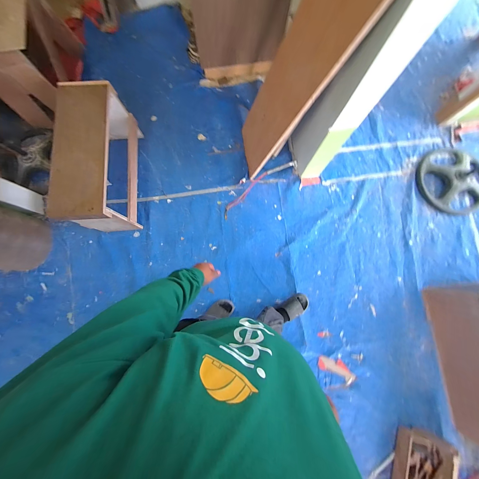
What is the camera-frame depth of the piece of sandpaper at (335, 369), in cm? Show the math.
Edge pixels: (319, 356), (354, 381)
True size across the line of sight ~ 25.4 cm
Size in the image = sqrt((354 - 319)**2 + (381 - 356)**2) = 43 px
Focal length ~ 220 px
Depth = focal length * true size / size in the image = 220 * 25.4 / 43 = 130.0 cm
